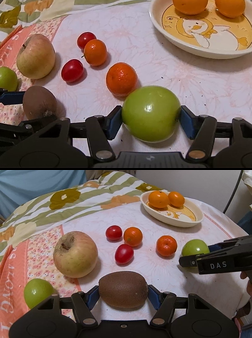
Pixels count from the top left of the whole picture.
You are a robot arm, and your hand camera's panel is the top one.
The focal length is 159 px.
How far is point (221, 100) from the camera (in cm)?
17.1
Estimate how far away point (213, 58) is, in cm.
20.7
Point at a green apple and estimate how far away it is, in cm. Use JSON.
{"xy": [151, 113], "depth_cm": 11.4}
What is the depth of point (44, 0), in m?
0.799
